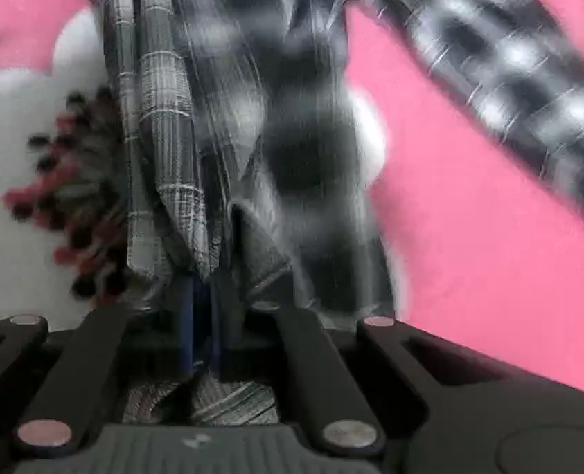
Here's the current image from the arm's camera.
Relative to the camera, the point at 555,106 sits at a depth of 31.8 cm.
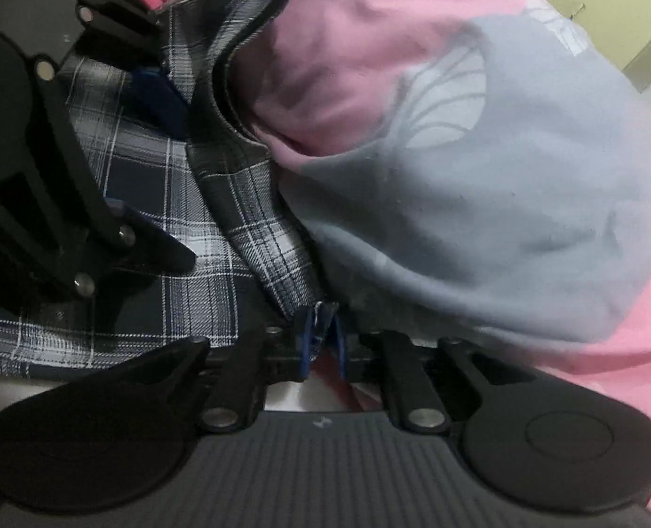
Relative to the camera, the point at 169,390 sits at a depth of 6.5 cm.
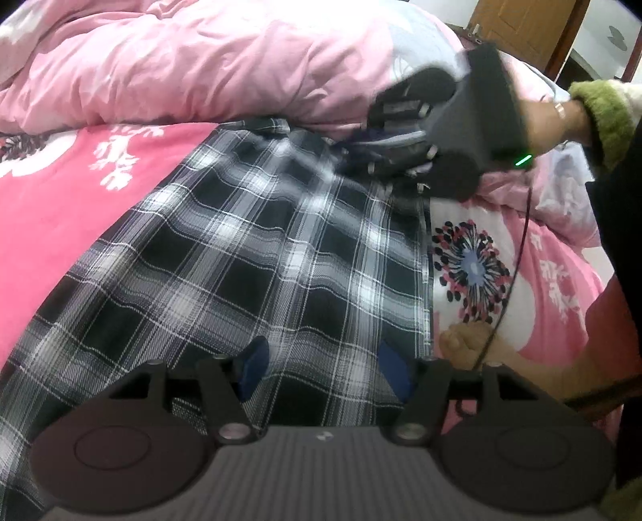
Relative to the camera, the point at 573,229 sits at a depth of 38.9 cm.
